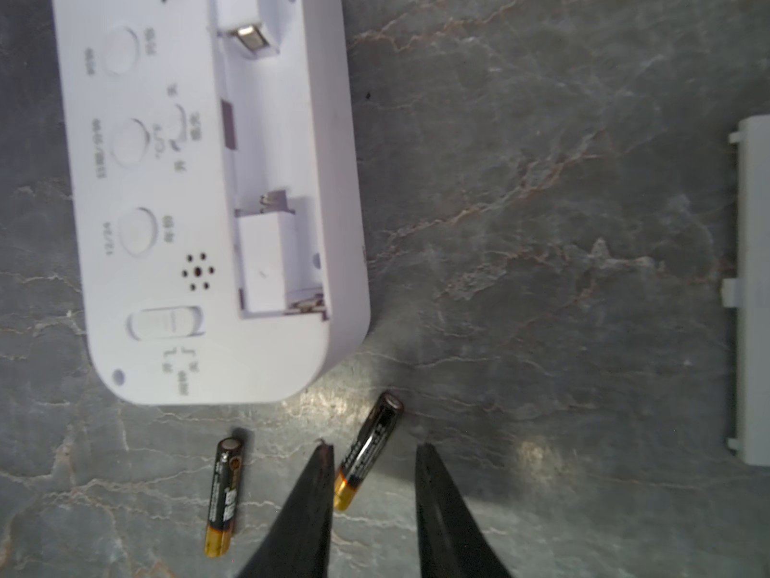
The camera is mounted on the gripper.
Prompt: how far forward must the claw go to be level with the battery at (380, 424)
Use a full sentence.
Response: The battery at (380, 424) lies ahead of the gripper tips, along the gripper axis, by 0.021 m.

